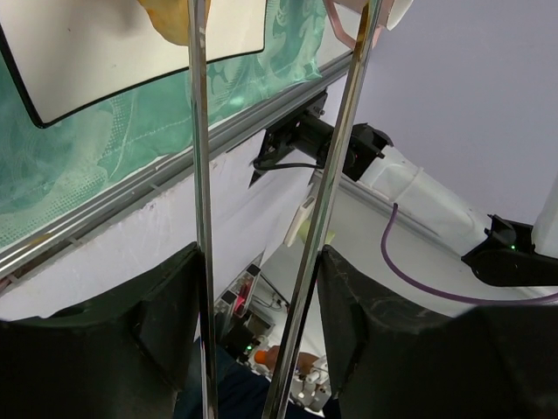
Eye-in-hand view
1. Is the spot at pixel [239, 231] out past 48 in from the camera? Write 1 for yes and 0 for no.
0
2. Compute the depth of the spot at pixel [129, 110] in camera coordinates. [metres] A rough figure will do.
0.25 m
